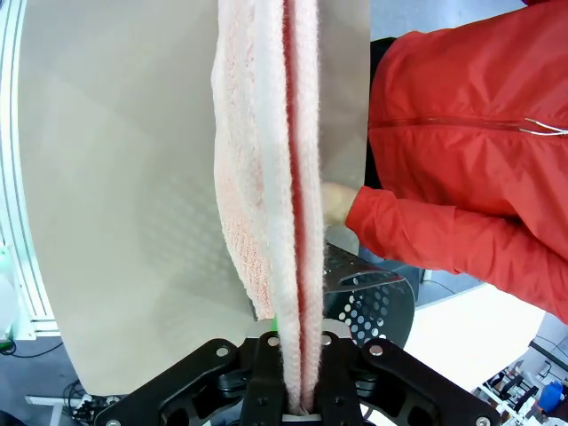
Operator: Is point (55, 235) in excess of 20 centimetres from the lens? Write 1 for yes and 0 for no.
Robot: 1
Operator: How far into the scene is point (93, 71), counting from the camera?
Robot: Its depth is about 38.5 centimetres.
Operator: Please estimate how far point (352, 217) lies from point (93, 71).
Robot: approx 45.0 centimetres
Operator: Estimate the distance from the camera to point (162, 310).
Robot: The camera is 53.1 centimetres from point (162, 310).
Operator: Give the depth of point (88, 11) relative to the camera.
Robot: 35.0 centimetres.
Operator: What's the camera's distance to point (195, 265)?
Robot: Maybe 52.9 centimetres.
